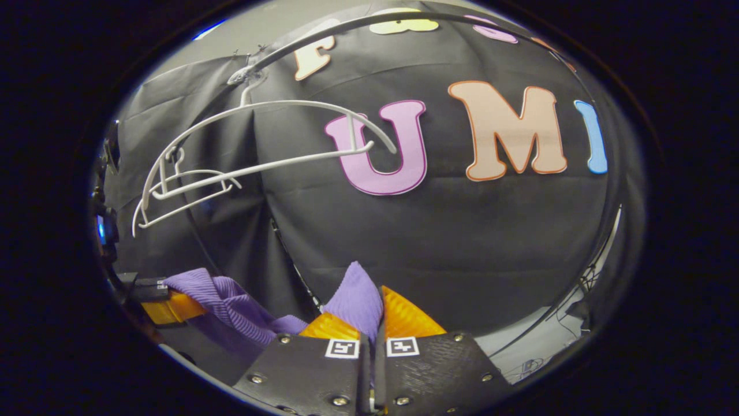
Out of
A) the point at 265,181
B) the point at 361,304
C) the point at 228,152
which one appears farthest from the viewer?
the point at 265,181

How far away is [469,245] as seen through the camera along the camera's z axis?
49.9 centimetres

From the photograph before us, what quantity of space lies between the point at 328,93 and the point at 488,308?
42.96 inches

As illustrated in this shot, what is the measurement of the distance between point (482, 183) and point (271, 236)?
77.7cm

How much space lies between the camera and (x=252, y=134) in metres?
0.551

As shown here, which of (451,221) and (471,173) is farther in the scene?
(451,221)

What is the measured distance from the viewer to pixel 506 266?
0.474m

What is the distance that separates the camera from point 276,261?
697 mm

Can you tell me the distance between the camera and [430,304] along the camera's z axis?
63.4 cm

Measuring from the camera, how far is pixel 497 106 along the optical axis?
0.967 ft

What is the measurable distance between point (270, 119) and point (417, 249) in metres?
0.743

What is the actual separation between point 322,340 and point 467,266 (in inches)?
23.08

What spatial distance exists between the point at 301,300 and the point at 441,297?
66.0 cm

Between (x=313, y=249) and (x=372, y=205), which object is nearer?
(x=372, y=205)

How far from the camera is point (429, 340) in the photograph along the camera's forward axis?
6.3cm

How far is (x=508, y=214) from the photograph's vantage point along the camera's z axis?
42.2 cm

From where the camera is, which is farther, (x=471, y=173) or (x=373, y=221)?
(x=373, y=221)

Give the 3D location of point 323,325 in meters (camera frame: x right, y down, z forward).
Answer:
(-0.027, 0.071, 0.083)

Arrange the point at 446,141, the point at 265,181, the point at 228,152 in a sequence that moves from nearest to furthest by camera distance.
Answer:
1. the point at 446,141
2. the point at 228,152
3. the point at 265,181

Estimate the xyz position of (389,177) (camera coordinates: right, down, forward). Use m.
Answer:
(0.053, -0.113, 0.510)

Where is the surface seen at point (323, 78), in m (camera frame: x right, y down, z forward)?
(-0.158, -0.499, 0.439)

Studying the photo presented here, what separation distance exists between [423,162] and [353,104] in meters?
0.279

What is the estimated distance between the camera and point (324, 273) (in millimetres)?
730
